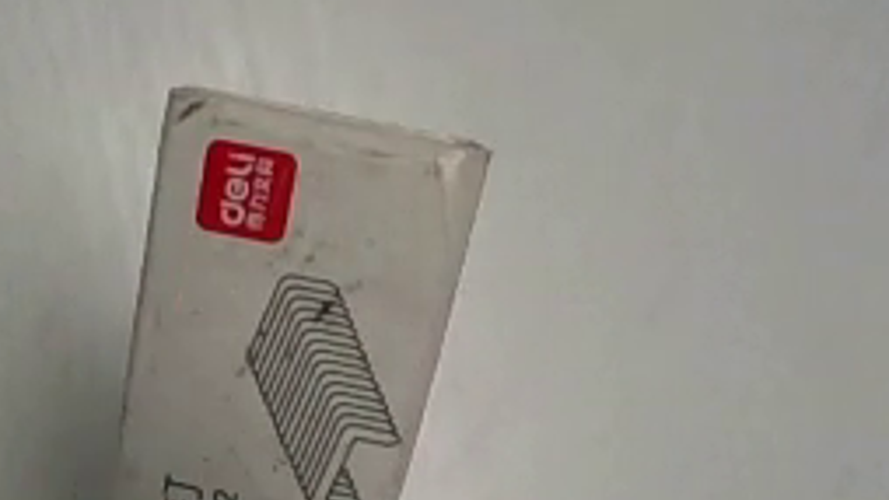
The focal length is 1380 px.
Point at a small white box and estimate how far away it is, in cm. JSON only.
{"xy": [306, 246], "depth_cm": 12.5}
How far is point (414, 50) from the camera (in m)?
0.27
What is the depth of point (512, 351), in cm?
27.3
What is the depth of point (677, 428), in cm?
27.8
